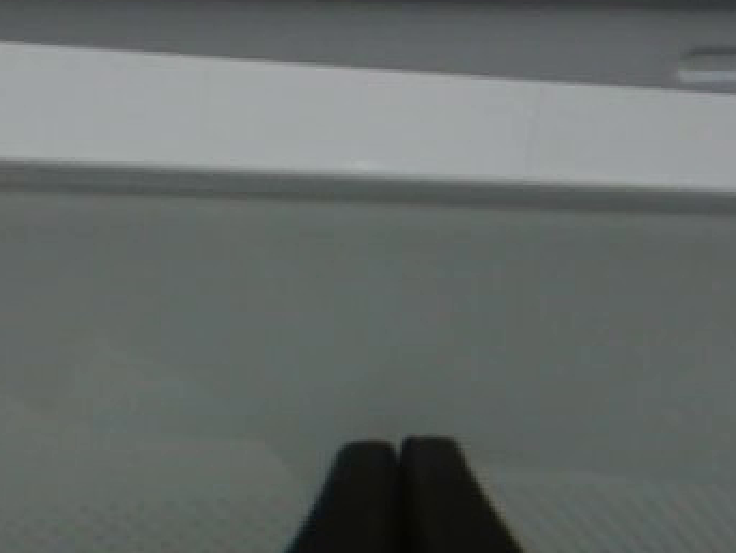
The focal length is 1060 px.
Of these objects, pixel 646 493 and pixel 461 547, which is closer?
pixel 461 547

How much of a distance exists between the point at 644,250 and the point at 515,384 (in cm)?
2.1

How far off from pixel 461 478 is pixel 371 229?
0.027 m

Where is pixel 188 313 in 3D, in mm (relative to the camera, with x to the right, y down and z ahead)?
(-19, 4, 114)

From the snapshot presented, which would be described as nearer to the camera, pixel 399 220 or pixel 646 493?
pixel 399 220

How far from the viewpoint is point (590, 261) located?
11.7 cm

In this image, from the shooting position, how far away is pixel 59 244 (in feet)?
0.356

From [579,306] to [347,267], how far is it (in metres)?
0.027

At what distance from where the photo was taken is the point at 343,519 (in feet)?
0.319

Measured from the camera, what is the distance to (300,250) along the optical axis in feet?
0.367

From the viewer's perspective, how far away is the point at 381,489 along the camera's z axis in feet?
0.343

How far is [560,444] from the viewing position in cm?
12.9

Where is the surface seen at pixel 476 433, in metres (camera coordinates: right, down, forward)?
(0.013, 0.019, 0.126)

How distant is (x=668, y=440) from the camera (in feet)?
0.428

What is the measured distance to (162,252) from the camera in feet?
0.361

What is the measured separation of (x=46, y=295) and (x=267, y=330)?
0.076 ft

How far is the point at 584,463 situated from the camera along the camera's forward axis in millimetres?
131

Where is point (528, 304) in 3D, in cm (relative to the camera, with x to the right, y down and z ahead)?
(1.8, 0.3, 11.8)
